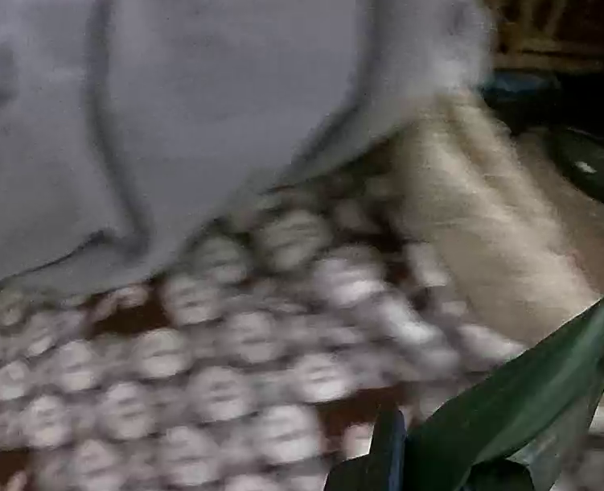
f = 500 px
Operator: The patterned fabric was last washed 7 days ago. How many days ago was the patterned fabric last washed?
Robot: The patterned fabric was last washed 7 days ago.
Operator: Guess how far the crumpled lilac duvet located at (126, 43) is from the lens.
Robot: 19.9 cm
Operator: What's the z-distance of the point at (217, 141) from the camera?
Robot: 22.0 cm
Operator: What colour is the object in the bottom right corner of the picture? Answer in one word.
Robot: Green
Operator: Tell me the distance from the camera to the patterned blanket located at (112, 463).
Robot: 19.5 cm
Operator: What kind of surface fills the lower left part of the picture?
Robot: Patterned fabric with pale round shapes
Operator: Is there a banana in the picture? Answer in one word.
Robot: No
